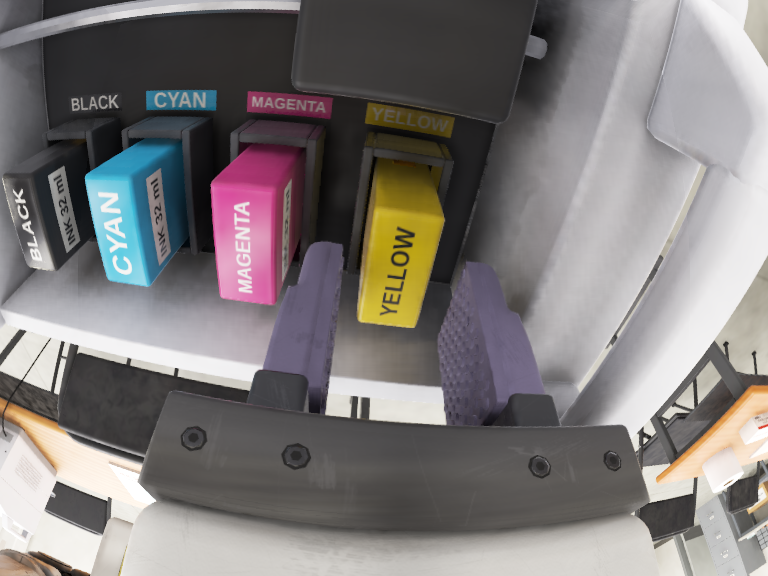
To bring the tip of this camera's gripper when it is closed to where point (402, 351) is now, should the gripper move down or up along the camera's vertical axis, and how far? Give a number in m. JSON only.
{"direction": "down", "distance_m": 0.026}

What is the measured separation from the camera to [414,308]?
0.484 feet

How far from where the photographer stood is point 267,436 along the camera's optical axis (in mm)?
60

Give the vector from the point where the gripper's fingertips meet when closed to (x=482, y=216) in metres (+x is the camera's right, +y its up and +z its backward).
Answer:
(0.043, 0.037, -0.047)

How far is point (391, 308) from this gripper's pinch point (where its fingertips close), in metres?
0.017

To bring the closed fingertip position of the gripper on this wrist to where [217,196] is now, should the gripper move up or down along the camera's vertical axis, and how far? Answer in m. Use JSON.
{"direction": "up", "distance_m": 0.033}

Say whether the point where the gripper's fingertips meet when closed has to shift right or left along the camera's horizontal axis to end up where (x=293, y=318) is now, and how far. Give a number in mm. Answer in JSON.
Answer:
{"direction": "left", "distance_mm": 25}

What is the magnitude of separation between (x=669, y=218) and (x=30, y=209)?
0.801ft

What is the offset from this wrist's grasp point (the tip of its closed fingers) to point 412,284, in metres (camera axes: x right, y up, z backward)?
(0.006, 0.004, -0.010)

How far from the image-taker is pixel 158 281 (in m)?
0.181

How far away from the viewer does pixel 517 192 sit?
0.139m

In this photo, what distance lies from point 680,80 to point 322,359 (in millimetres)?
109

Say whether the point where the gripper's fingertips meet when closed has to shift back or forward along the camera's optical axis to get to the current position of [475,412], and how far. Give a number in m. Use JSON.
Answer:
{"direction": "back", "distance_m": 0.038}

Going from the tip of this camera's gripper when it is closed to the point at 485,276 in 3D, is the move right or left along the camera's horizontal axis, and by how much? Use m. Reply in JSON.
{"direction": "right", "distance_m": 0.027}

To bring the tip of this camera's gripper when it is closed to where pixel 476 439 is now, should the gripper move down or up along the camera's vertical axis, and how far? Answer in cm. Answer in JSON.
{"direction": "down", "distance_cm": 2.5}

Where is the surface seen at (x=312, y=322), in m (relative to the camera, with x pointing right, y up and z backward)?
(-0.017, -0.008, -0.090)

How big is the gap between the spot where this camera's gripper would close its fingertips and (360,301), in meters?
0.020

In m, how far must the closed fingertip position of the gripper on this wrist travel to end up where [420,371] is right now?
0.048

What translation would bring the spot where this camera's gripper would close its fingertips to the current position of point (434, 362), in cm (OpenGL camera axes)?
(1.9, -3.0, -3.9)

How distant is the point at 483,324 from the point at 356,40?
0.288 ft
